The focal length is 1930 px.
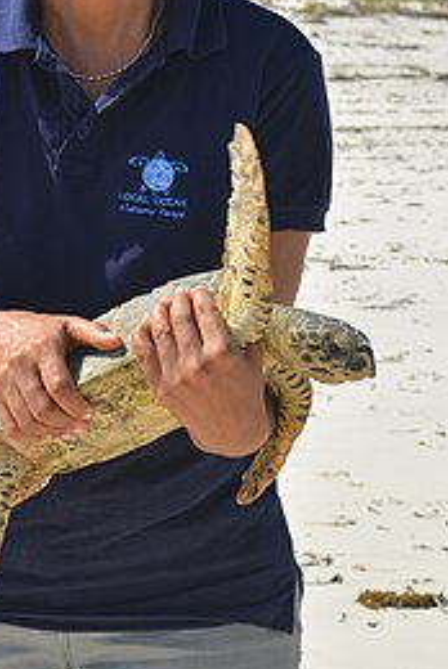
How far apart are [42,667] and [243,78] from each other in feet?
2.20

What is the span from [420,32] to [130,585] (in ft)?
72.2

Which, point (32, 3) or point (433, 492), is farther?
point (433, 492)

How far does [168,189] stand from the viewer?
6.62 feet

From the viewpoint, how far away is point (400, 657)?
4495mm

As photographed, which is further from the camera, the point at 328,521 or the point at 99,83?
the point at 328,521

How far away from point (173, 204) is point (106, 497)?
0.32m

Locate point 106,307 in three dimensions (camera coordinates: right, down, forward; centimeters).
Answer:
(-12, -3, 203)

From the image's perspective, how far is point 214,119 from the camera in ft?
6.77

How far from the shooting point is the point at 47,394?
187cm

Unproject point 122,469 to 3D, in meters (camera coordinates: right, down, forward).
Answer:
(-0.11, 0.14, 2.05)

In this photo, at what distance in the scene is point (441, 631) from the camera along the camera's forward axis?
4.65 meters

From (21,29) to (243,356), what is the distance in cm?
47

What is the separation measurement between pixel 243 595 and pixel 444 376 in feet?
17.6

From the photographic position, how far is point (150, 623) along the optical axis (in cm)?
206

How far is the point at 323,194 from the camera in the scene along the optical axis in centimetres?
219

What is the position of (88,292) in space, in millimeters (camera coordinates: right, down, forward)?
(-142, -45, 2026)

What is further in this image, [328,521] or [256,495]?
[328,521]

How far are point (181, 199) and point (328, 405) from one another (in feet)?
15.7

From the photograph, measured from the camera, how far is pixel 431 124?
16.4m

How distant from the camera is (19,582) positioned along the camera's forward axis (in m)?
2.05
